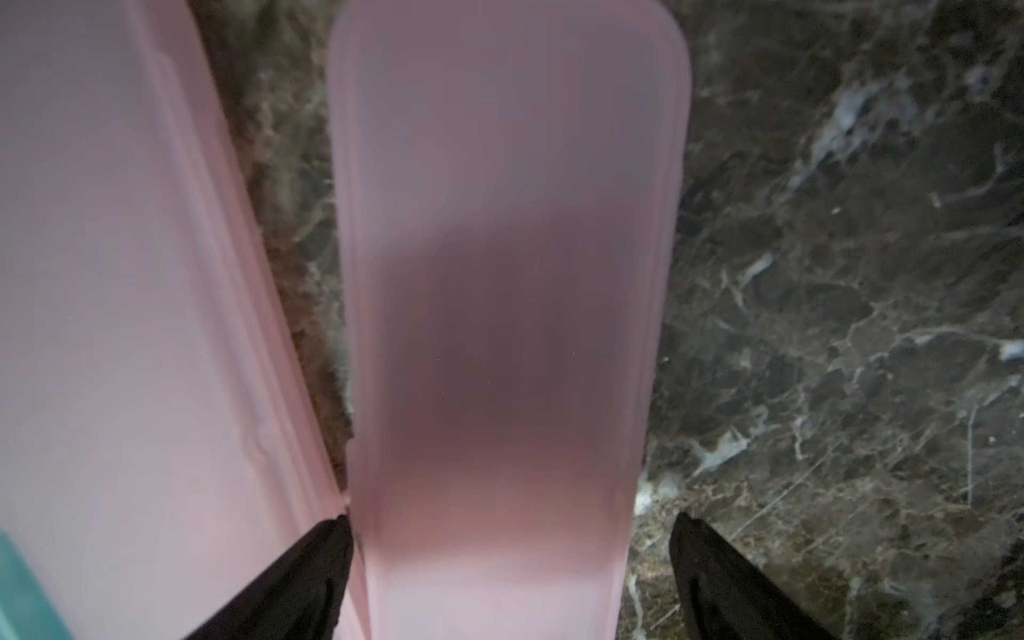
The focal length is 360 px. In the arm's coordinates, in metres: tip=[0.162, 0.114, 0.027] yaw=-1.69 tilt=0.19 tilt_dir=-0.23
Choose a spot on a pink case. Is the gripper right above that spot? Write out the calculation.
Pink case: pixel (510, 114)
Going straight down, the gripper lands at: (508, 479)
Error right in the image ~ -0.001 m
Error up in the image ~ 0.098 m
Image right, in the arm's axes = (cos(yaw), sin(yaw)) = (cos(-1.69), sin(-1.69)) = (-0.119, -0.993)
Image up, in the arm's axes = (-sin(yaw), cos(yaw)) = (0.993, -0.119)
Move = error right * image right + error up * image up = -0.001 * (-0.119, -0.993) + 0.098 * (0.993, -0.119) = (0.097, -0.011) m
New position = tip + move = (0.162, 0.114) + (0.097, -0.011) = (0.259, 0.103) m
Distance to move = sqrt(0.097**2 + (-0.011)**2) = 0.098 m
Lined up (within 0.02 m)? 0.098 >= 0.02, so no
